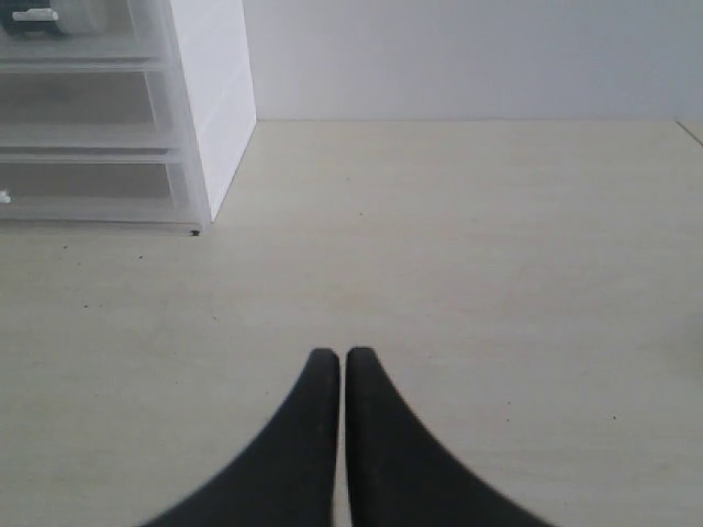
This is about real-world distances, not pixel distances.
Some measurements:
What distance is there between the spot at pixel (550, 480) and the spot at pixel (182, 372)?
22.5 cm
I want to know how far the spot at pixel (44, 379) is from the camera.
34.8 cm
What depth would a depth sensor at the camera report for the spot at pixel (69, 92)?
42.3 cm
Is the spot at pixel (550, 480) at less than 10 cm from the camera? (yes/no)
no
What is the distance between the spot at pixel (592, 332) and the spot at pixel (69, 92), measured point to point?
42.4 cm
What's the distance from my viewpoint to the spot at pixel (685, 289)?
40.6 cm
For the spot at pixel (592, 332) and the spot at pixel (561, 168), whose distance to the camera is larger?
the spot at pixel (561, 168)
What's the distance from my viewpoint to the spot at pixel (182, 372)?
34.9 cm
